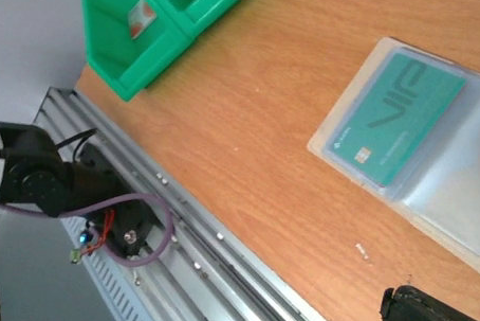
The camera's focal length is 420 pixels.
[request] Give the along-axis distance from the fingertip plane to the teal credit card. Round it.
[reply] 0.21m
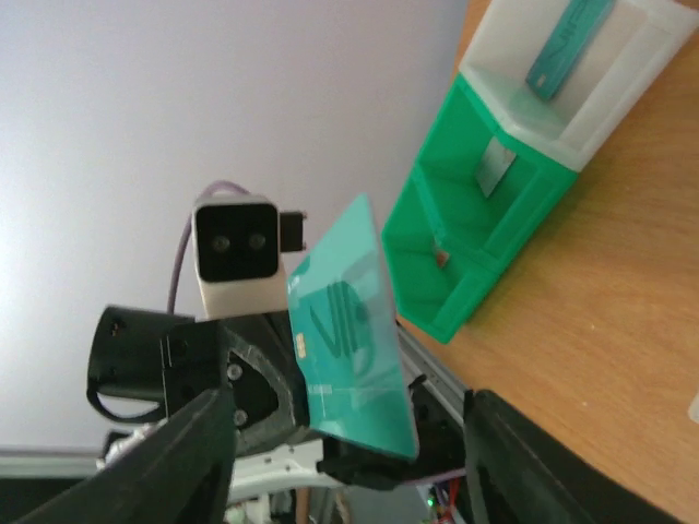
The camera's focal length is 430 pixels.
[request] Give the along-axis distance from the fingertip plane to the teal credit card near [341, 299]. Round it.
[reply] 0.03m
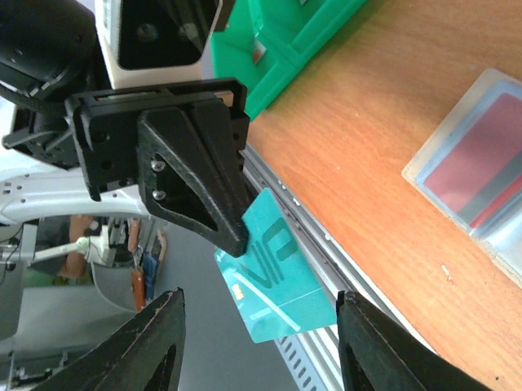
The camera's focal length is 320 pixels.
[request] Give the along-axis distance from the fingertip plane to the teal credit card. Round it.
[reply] 0.03m
